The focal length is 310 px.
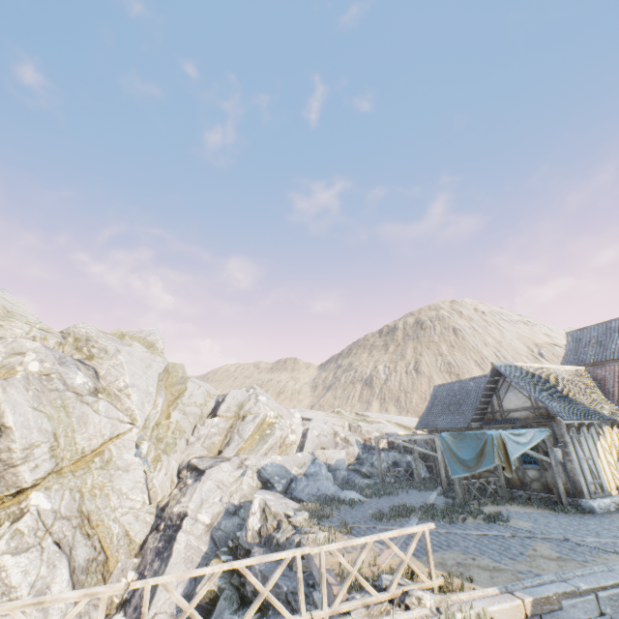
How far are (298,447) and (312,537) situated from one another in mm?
13256

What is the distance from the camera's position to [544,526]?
10.8 meters

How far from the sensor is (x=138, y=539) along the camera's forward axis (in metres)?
15.4

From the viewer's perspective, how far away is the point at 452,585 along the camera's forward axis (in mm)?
6891

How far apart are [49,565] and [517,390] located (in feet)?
72.8

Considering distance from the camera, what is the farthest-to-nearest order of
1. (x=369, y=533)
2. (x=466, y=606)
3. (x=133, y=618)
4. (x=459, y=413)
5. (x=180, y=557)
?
(x=459, y=413), (x=180, y=557), (x=133, y=618), (x=369, y=533), (x=466, y=606)

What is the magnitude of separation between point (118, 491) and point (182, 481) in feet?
10.9

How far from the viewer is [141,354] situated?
76.9ft

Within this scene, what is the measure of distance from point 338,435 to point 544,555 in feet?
61.7

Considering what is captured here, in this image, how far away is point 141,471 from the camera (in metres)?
17.3

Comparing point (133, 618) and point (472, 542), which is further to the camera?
point (133, 618)

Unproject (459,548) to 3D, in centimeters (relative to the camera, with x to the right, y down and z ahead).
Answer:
(449, 714, 923)

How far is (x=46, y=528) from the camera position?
1308 cm

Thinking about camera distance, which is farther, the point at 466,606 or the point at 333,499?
the point at 333,499

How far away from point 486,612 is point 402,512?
8455 mm

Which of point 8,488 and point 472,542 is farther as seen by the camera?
point 8,488

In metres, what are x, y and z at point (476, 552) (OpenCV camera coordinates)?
(4.79, 6.99, 8.89)

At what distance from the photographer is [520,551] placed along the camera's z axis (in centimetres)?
881

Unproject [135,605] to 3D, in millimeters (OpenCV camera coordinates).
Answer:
(-7152, 12212, 12750)

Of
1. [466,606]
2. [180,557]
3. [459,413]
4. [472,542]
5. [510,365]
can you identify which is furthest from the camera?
[459,413]

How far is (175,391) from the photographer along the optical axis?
977 inches

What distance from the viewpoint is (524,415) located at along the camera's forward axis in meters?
15.4

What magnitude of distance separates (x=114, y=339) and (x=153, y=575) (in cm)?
1557
